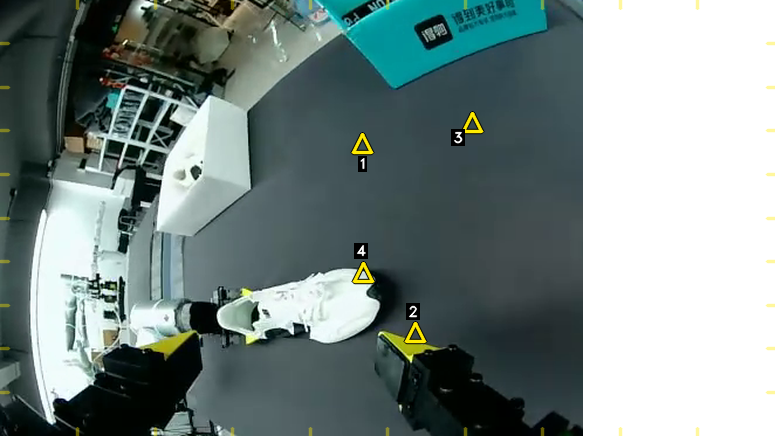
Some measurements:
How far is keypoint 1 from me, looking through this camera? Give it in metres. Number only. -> 0.408
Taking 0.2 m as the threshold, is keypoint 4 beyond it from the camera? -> yep
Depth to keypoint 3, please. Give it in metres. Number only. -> 0.269
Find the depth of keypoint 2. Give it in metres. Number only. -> 0.278
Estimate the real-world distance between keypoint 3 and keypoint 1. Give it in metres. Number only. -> 0.197
